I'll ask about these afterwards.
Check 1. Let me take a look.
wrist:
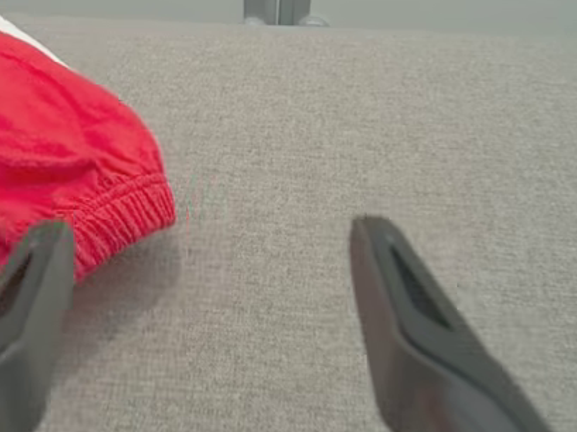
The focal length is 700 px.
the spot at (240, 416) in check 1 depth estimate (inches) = 8
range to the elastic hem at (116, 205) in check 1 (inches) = 8
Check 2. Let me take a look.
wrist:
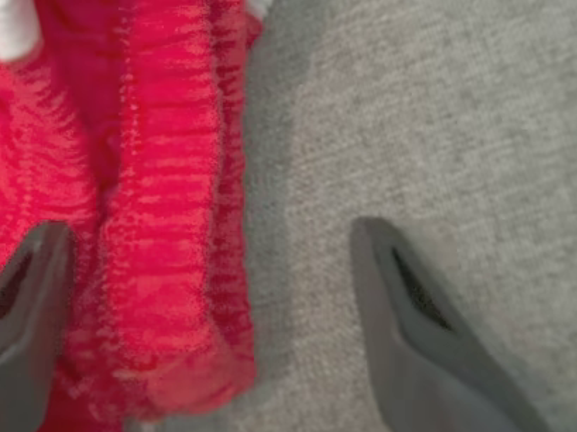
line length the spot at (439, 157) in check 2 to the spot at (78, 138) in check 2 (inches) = 2
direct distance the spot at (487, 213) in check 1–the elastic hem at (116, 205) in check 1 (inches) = 6
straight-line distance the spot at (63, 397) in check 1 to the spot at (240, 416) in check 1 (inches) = 2
